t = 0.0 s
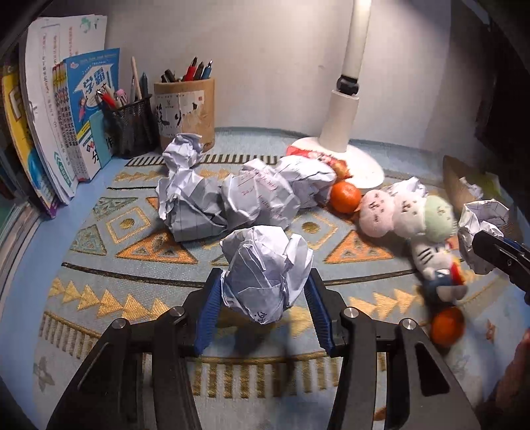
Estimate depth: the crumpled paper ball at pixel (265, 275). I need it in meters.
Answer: 0.092
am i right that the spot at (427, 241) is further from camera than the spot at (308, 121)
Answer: no
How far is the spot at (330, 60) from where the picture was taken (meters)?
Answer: 0.260
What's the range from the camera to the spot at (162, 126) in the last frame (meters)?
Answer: 0.259
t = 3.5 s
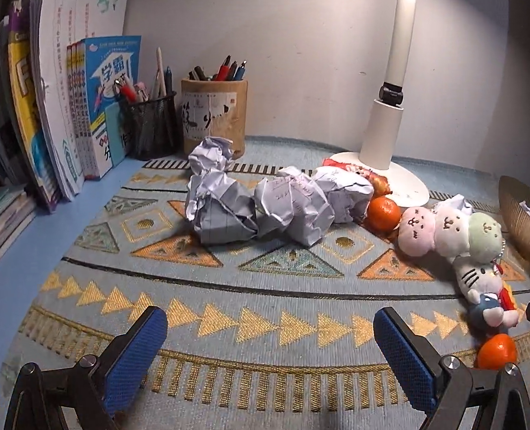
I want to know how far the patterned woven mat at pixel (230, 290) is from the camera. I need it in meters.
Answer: 0.179
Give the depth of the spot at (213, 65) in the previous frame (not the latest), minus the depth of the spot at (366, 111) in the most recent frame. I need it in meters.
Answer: -0.106
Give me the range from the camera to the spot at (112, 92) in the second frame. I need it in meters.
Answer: 0.294
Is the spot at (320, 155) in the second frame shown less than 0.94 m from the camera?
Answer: yes
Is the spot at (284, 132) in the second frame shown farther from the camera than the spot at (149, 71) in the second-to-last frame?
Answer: yes
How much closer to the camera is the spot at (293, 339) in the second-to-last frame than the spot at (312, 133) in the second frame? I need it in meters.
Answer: 0.278
